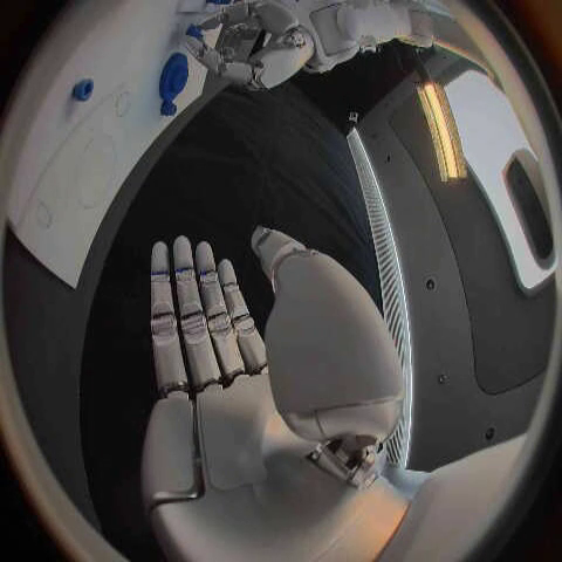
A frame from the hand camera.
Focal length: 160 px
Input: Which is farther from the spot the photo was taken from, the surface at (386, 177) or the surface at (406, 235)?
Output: I'd go with the surface at (386, 177).
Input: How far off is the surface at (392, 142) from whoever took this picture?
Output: Its depth is about 1.51 m.
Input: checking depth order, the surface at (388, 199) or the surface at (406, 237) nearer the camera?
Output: The surface at (406, 237), I think.
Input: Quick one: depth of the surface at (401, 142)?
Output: It's roughly 1.39 m from the lens.
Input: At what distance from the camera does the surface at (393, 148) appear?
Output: 1.50 m or so.
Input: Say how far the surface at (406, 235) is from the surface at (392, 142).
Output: That's roughly 1.16 m.
